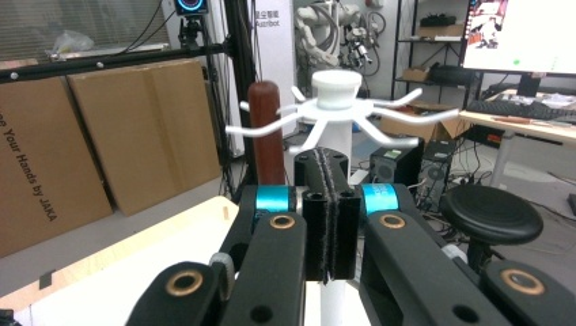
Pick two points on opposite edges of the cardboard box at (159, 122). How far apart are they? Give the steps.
Physical size ≈ 74.0 cm
Endpoints: (95, 147), (207, 105)
Size in pixels = √((207 - 95)² + (147 - 105)²) = 120 px
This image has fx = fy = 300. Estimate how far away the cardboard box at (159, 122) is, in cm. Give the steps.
Depth = focal length · physical size / size in pixels = 300 · 74.0 / 120 = 185.0 cm
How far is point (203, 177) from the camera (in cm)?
224.1
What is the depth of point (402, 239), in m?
0.063
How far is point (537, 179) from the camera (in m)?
2.059
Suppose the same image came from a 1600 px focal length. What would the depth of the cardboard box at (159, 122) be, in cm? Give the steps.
Depth = focal length · physical size / size in pixels = 1600 · 74.0 / 120 = 986.7 cm
